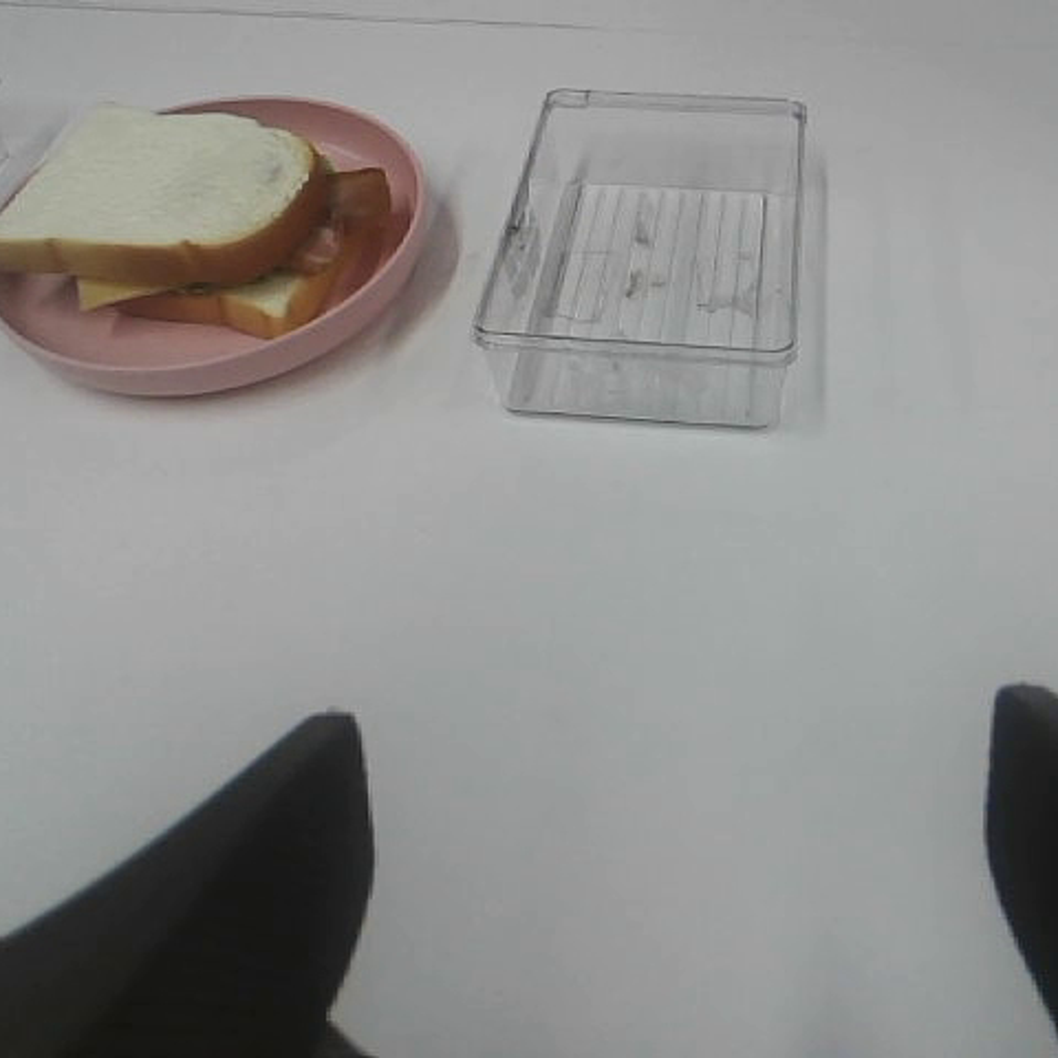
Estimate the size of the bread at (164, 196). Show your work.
Actual size ≈ 13.3 cm
Edge pixels: (24, 185), (325, 210)
Apparent size = √((325 − 24)² + (210 − 185)²) = 302 px
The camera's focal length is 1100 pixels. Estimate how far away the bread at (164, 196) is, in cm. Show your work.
Depth = focal length × actual size / apparent size = 1100 × 13.3 / 302 = 48.4 cm
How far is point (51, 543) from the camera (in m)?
0.44
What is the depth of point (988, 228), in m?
0.56
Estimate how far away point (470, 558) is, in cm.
43.5
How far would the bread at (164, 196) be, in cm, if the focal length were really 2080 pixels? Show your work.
Depth = focal length × actual size / apparent size = 2080 × 13.3 / 302 = 91.6 cm
